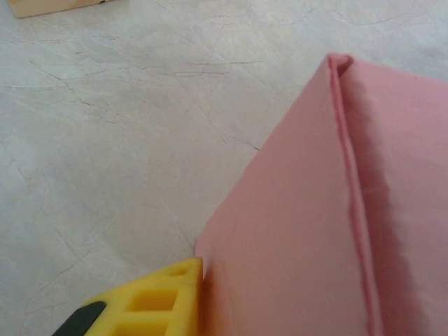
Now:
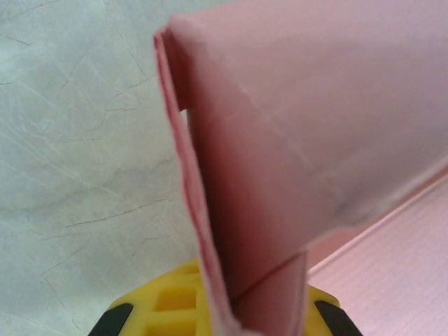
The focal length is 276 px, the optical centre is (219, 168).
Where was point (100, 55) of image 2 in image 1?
[19, 243]
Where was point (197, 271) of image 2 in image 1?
on the gripper
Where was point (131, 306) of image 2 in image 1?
on the gripper
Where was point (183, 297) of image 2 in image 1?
on the gripper
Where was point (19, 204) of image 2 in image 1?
out of view
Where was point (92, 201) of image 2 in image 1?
out of view
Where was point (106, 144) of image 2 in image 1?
out of view
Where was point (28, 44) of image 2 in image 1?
out of view
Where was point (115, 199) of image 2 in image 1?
out of view
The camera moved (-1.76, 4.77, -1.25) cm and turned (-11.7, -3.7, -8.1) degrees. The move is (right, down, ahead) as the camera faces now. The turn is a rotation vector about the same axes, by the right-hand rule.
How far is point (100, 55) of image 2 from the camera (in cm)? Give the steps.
In image 1: (19, 243)
Lens distortion: small
Without the rotation = (19, 243) rotated by (11.7, 3.7, 8.1) degrees = (45, 158)
Shift in y = 158 - 55 = 103 px
Pixels from centre = 158 - 168 = -10 px
Depth = (focal length * move down - pixels from centre * move ahead) / shift = (276 * 4.77 - (-10) * (-1.25)) / 103 = (1316.52 - 12.5) / 103 = 1304.02 / 103 = 12.7 cm
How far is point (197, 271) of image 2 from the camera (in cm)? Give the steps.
In image 1: it moves with the camera, so can't triangulate
Estimated depth ~ 7.8 cm
